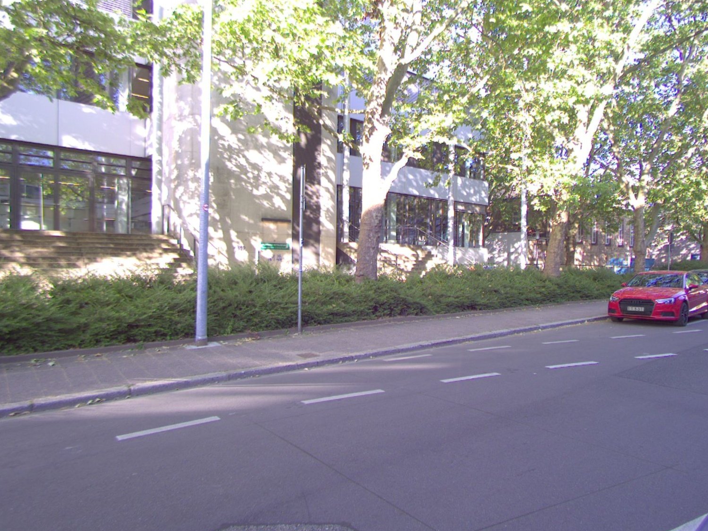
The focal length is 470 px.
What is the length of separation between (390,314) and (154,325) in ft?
17.7

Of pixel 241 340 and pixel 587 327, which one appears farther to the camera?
pixel 587 327

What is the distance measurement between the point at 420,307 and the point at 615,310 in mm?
5514

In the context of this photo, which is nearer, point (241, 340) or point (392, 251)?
point (241, 340)

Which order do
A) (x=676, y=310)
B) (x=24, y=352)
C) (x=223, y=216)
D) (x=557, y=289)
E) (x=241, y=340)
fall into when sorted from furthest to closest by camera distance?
(x=223, y=216) → (x=557, y=289) → (x=676, y=310) → (x=241, y=340) → (x=24, y=352)

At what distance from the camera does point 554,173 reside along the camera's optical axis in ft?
56.2

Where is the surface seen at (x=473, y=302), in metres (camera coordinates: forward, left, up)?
(13.43, -3.43, -1.02)

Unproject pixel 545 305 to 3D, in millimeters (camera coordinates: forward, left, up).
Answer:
(15184, -6245, -1251)

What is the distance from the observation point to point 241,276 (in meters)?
10.4

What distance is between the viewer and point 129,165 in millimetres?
21688

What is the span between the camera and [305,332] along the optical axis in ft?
30.5

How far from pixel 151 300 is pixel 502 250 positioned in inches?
1561

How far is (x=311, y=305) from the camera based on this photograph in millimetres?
9884

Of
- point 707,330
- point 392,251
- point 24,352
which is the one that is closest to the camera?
point 24,352

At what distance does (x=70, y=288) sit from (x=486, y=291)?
10716 mm

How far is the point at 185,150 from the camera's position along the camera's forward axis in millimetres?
16626

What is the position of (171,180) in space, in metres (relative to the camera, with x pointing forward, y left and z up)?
(17.04, 6.59, 2.96)

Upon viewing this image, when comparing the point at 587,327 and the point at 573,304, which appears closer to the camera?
the point at 587,327

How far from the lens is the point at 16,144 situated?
17.2m

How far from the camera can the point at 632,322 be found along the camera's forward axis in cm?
1238

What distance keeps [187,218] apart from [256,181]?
2.81 m

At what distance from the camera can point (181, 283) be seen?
9.22 metres

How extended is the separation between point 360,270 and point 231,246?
725 centimetres
